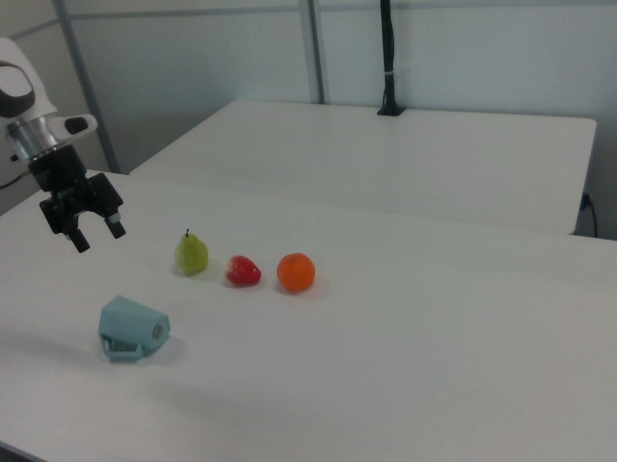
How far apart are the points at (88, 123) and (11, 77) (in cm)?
13.0
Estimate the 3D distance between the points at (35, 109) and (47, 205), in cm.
16.7
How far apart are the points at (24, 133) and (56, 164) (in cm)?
6.3
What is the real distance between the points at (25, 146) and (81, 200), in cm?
11.4
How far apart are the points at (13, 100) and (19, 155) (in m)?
0.114
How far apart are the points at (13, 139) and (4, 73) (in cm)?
11.4
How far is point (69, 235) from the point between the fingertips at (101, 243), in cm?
5.8
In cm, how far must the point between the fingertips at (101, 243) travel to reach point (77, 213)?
6.3
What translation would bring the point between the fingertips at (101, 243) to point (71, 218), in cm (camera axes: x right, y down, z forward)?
-5.0, -4.2, 0.0
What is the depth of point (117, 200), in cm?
93.4
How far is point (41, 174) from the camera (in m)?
0.913
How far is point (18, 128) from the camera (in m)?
0.886
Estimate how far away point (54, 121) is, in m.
0.903
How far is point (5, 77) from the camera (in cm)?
81.5
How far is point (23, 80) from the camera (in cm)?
85.0
